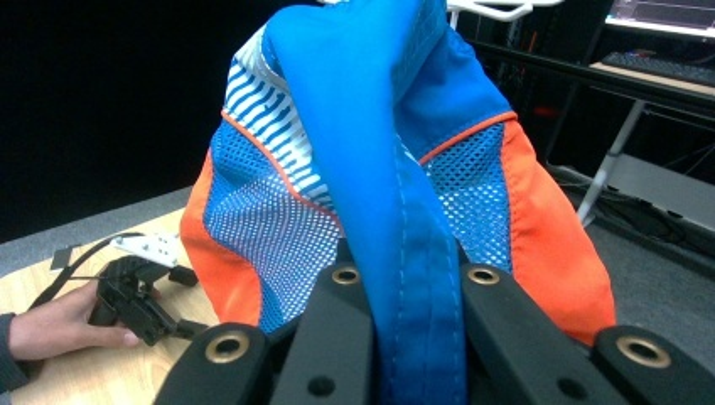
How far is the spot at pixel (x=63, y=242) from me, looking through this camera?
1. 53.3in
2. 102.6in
1
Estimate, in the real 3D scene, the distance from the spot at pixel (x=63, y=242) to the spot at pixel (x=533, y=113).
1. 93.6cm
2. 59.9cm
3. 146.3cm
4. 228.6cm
4
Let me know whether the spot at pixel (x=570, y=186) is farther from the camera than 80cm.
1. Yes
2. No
1
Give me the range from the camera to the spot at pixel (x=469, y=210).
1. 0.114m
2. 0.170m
1
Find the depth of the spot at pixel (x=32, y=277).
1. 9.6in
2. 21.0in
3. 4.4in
2
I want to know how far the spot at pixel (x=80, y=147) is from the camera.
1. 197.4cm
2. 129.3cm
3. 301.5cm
2
